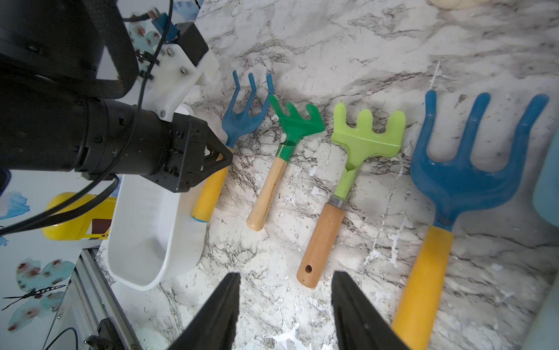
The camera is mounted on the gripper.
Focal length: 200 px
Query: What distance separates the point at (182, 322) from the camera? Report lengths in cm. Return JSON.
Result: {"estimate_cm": 28.0}
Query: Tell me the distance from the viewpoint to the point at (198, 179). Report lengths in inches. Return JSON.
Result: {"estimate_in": 7.3}
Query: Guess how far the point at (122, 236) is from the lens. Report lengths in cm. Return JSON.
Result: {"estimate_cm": 32.1}
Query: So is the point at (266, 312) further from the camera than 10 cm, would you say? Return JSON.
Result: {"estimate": true}
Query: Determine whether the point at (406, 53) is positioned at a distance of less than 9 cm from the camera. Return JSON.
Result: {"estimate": false}
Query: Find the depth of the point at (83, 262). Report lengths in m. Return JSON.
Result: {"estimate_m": 0.466}
